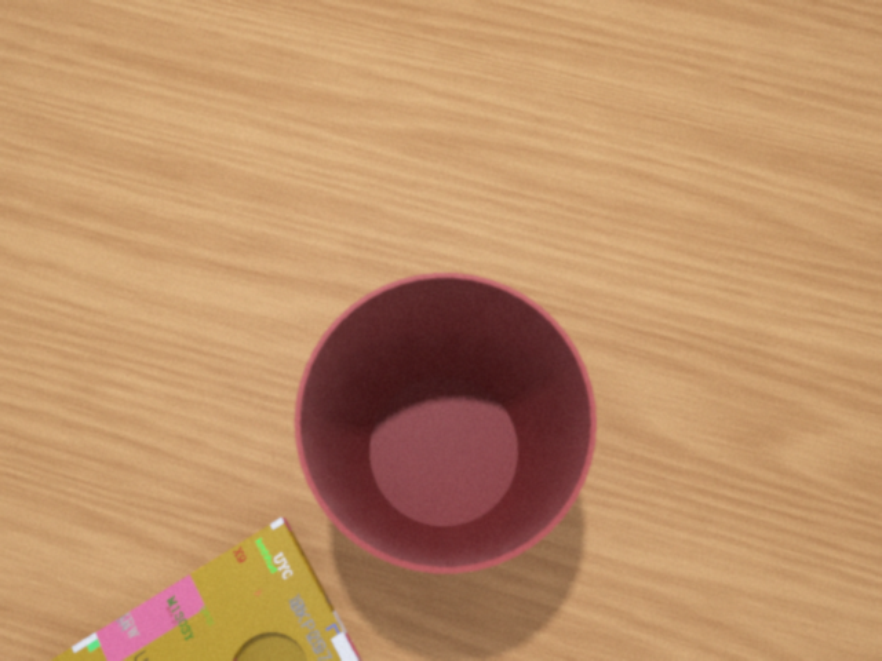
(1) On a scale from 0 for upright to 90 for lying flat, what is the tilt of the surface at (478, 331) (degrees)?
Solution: 6 degrees
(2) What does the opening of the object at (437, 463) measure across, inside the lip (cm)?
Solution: 9.1cm
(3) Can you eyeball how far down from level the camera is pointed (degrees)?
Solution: 74 degrees
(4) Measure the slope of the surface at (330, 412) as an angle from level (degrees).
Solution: 85 degrees
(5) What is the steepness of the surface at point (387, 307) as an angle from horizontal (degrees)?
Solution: 89 degrees
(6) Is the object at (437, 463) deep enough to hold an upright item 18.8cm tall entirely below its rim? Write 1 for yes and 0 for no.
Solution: 0
